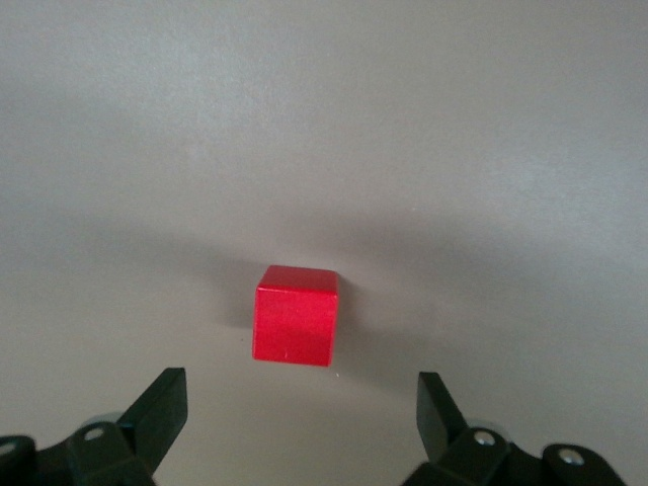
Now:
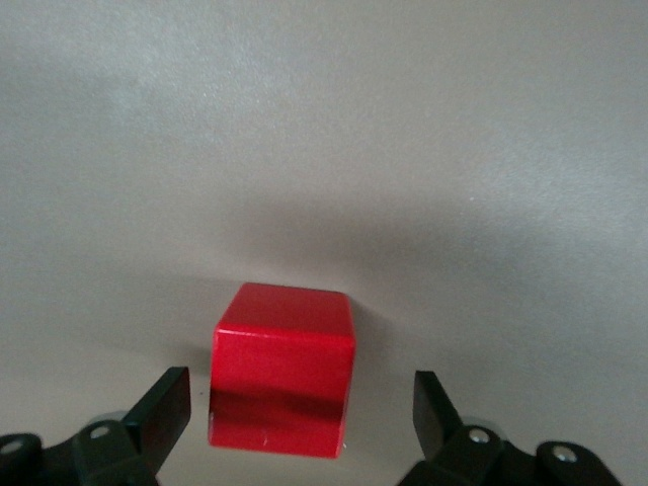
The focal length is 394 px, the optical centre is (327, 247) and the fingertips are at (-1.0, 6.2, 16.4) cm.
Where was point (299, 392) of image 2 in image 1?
[306, 325]
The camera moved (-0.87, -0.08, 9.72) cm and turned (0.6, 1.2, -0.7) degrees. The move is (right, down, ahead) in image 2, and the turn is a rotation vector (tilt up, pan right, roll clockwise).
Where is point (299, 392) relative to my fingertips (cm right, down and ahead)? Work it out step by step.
Match in image 1: (306, 325)
Lens distortion: small
Without the rotation = (306, 325) rotated by (-0.6, -1.2, 0.7) degrees = (297, 329)
Disparity in y = 329 - 392 = -63 px
Pixels from centre = 329 - 247 = 82 px
Depth = (focal length * move down - pixels from centre * move ahead) / disparity = (394 * (-0.08) - 82 * 9.72) / (-63) = (-31.52 - 797.04) / (-63) = -828.56 / (-63) = 13.2 cm
Right of the camera = (x - centre x) * depth / focal length = (299 - 327) * 13.2 / 394 = -0.9 cm
Down from the camera = (y - centre y) * depth / focal length = (392 - 247) * 13.2 / 394 = 4.9 cm
Offset = (right, down, depth) - fingertips = (-0.9, 4.9, 13.2) - (-1.0, 6.2, 16.4) = (0.1, -1.3, -3.2) cm
Between the fingers? maybe
